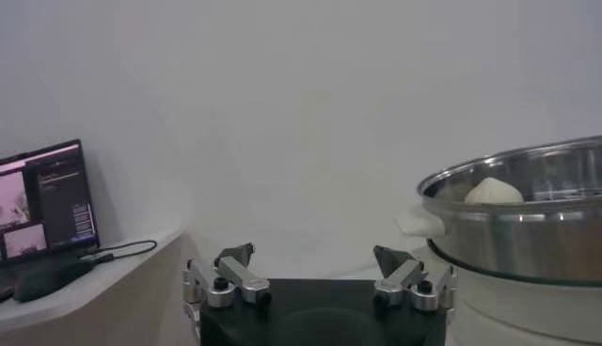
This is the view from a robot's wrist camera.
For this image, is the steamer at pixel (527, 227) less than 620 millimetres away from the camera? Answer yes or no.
yes
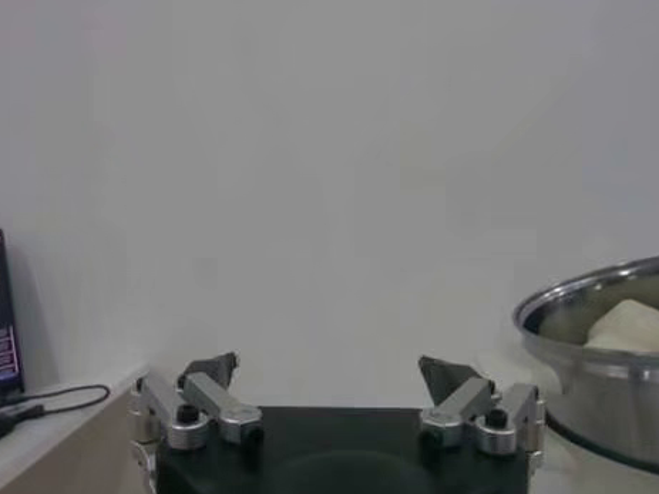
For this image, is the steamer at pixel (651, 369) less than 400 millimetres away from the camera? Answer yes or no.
yes
